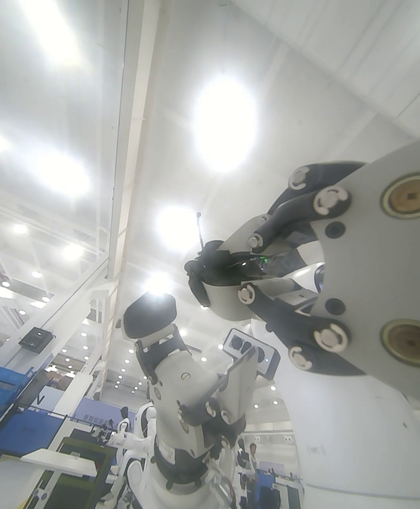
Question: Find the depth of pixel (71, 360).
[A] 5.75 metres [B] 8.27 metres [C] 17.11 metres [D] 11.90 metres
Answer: [A]

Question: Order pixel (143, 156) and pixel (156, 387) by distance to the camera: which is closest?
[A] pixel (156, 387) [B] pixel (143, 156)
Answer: [A]

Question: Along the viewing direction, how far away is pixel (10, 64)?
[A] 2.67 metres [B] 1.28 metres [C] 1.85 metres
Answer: [C]

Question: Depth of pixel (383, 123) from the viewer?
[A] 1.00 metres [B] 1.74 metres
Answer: [B]

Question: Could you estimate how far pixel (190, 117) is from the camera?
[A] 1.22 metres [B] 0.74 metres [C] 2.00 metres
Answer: [C]

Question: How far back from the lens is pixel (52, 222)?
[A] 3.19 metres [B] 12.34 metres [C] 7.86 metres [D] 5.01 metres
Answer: [A]

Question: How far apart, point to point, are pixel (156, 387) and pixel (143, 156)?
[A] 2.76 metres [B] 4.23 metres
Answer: [A]

